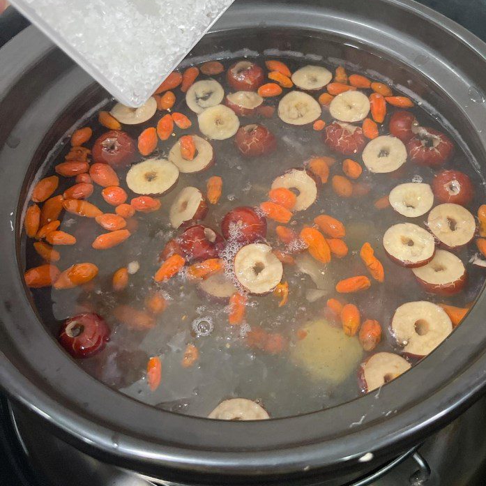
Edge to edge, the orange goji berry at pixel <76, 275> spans 0.8 centimetres.
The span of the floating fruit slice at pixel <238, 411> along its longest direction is 1.9 centimetres.
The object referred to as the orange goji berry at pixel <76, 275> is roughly 1.8 centimetres long.
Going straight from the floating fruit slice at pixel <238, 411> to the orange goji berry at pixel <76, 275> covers 8.3 centimetres.
